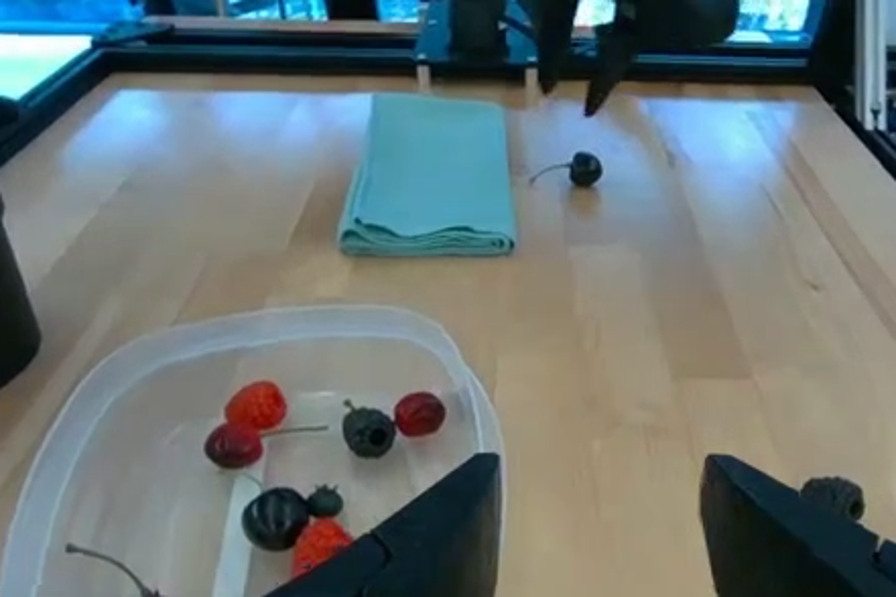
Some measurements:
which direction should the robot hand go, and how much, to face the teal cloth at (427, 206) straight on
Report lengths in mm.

Left 90 mm, up 10 mm.

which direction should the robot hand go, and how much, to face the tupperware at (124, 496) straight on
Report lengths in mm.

Left 194 mm, down 92 mm.

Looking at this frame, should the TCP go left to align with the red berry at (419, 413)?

Yes.

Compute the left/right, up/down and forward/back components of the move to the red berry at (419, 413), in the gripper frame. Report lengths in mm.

Left 69 mm, down 68 mm, forward 189 mm.

